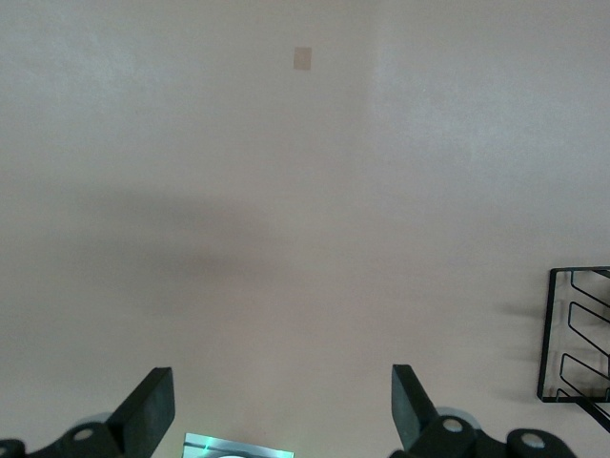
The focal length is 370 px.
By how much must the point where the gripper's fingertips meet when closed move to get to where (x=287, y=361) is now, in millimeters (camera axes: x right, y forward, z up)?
(-24, 444, -149)

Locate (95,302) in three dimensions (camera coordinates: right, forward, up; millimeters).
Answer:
(-347, 600, -114)

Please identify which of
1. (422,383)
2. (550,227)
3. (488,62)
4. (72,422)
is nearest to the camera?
(488,62)

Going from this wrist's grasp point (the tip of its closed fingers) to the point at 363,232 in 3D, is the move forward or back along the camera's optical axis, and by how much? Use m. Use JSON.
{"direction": "forward", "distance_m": 0.395}

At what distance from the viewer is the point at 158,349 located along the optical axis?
613mm

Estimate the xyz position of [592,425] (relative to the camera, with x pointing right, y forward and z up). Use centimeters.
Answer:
(47.4, 61.2, -31.9)

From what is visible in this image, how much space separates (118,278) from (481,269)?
0.572 m

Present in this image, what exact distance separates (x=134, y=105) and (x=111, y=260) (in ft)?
0.798

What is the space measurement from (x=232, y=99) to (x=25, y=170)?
33.8 centimetres

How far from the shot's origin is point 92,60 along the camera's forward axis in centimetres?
52.2

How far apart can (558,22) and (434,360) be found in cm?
51.6

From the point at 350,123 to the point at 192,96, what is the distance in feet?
0.754

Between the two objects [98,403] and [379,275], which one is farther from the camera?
[98,403]

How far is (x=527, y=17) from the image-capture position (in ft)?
1.607

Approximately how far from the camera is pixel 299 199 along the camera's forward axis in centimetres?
55.3

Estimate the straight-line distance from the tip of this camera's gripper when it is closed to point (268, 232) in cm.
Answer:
40.9

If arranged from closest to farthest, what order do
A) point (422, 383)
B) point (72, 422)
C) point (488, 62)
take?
point (488, 62), point (422, 383), point (72, 422)

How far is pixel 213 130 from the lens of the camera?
536mm

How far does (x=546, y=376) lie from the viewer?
59.6 cm

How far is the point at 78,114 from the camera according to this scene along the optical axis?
0.538 metres

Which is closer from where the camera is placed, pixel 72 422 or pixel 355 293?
pixel 355 293

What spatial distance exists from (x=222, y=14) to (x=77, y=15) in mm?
204

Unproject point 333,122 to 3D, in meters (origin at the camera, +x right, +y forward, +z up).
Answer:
(0.036, 0.527, 0.158)

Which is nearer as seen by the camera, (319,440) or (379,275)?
(379,275)

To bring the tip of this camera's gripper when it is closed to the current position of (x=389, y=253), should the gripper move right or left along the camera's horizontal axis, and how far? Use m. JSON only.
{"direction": "right", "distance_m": 0.135}

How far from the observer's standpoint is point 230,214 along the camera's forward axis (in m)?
0.561

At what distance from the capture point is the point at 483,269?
0.565 metres
